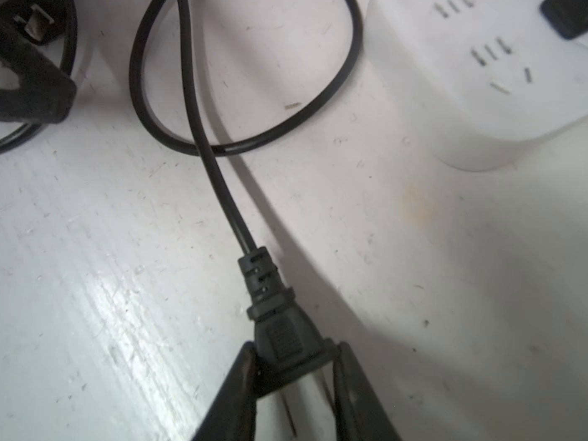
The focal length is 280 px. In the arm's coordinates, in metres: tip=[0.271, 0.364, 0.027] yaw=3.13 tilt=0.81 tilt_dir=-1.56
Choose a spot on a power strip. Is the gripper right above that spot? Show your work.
Power strip: at (488, 81)
Where the gripper would land: (297, 356)
Error right in the image ≈ 0.072 m
Error up in the image ≈ 0.090 m
Image right, in the arm's axes = (cos(yaw), sin(yaw)) = (cos(3.13), sin(3.13)) = (-1.000, 0.012)
Image up, in the arm's axes = (-sin(yaw), cos(yaw)) = (-0.012, -1.000)
Move = error right × image right + error up × image up = 0.072 × (-1.000, 0.012) + 0.090 × (-0.012, -1.000) = (-0.073, -0.089) m
Target = tip + move = (0.271, 0.364) + (-0.073, -0.089) = (0.198, 0.275) m
Length of the move = √((-0.073)² + (-0.089)²) = 0.115 m
Lined up (within 0.02 m)? 0.115 ≥ 0.02, so no
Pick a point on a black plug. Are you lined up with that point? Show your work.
Black plug: at (294, 351)
Where the gripper would land: (297, 356)
Error right in the image ≈ -0.001 m
Error up in the image ≈ 0.003 m
Image right, in the arm's axes = (cos(yaw), sin(yaw)) = (cos(3.13), sin(3.13)) = (-1.000, 0.012)
Image up, in the arm's axes = (-sin(yaw), cos(yaw)) = (-0.012, -1.000)
Move = error right × image right + error up × image up = -0.001 × (-1.000, 0.012) + 0.003 × (-0.012, -1.000) = (0.001, -0.003) m
Target = tip + move = (0.271, 0.364) + (0.001, -0.003) = (0.272, 0.361) m
Length of the move = √(0.001² + (-0.003)²) = 0.003 m
Lined up (within 0.02 m)? 0.003 < 0.02, so yes
